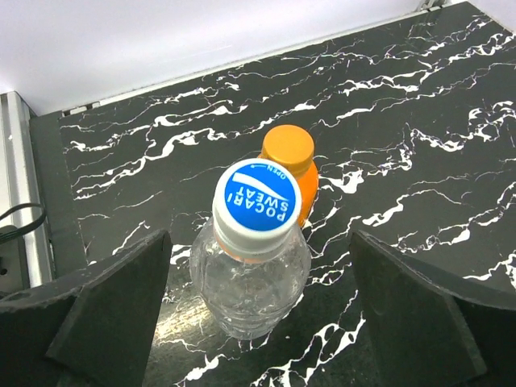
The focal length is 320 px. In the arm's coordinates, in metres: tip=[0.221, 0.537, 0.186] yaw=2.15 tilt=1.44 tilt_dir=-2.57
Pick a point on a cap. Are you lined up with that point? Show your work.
Cap: pixel (256, 199)
Going straight down, the gripper lands at: (257, 238)
Error right in the image ≈ -0.001 m
Error up in the image ≈ -0.010 m, after correcting for the viewing angle (in raw pixels, the point is above the landing spot)
Image right, in the arm's axes = (cos(yaw), sin(yaw)) = (cos(2.15), sin(2.15)) = (-0.547, 0.837)
Image up, in the arm's axes = (-sin(yaw), cos(yaw)) = (-0.837, -0.547)
Move = error right × image right + error up × image up = -0.001 × (-0.547, 0.837) + (-0.010) × (-0.837, -0.547) = (0.009, 0.005) m
New position = tip + move = (0.221, 0.537) + (0.009, 0.005) = (0.230, 0.542) m
Length of the move = √(0.009² + 0.005²) = 0.010 m
Lined up (within 0.02 m)? 0.010 < 0.02, so yes
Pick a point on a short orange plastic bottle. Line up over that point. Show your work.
Short orange plastic bottle: pixel (289, 145)
Going straight down, the gripper lands at: (257, 238)
Error right in the image ≈ 0.025 m
Error up in the image ≈ 0.096 m
Image right, in the arm's axes = (cos(yaw), sin(yaw)) = (cos(2.15), sin(2.15)) = (-0.547, 0.837)
Image up, in the arm's axes = (-sin(yaw), cos(yaw)) = (-0.837, -0.547)
Move = error right × image right + error up × image up = 0.025 × (-0.547, 0.837) + 0.096 × (-0.837, -0.547) = (-0.094, -0.032) m
New position = tip + move = (0.221, 0.537) + (-0.094, -0.032) = (0.127, 0.505) m
Length of the move = √((-0.094)² + (-0.032)²) = 0.099 m
Lined up before moving (within 0.02 m)? 0.099 ≥ 0.02, so no
